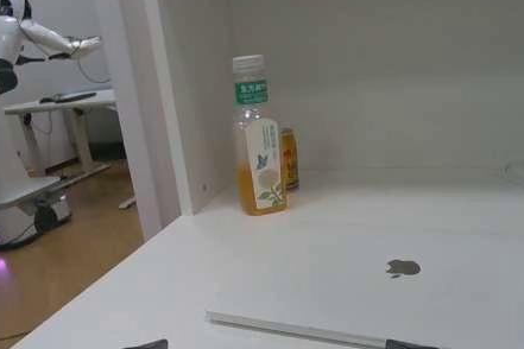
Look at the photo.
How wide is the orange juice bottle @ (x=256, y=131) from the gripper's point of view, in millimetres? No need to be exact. 58 mm
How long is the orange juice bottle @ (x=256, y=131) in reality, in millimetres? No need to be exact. 202 mm
